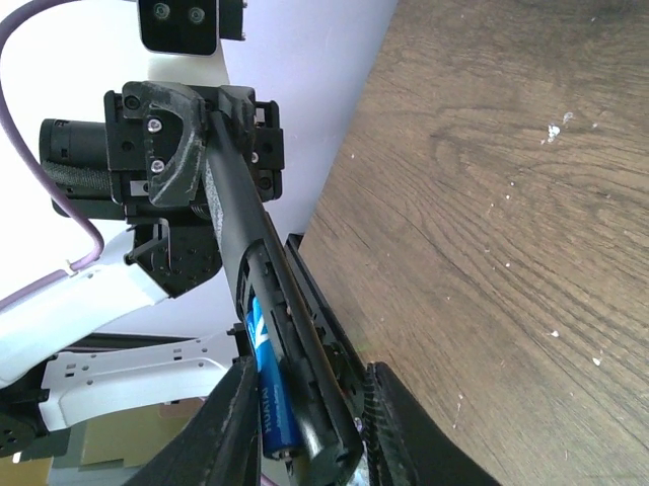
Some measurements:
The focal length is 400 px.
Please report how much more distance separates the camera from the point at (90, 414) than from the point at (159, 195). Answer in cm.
20.9 centimetres

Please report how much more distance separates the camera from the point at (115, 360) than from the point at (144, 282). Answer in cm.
9.1 centimetres

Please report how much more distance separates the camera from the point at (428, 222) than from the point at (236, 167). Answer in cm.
29.6 centimetres

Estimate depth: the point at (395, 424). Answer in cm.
6.4 centimetres

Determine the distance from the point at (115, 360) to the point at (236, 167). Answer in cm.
37.4 centimetres

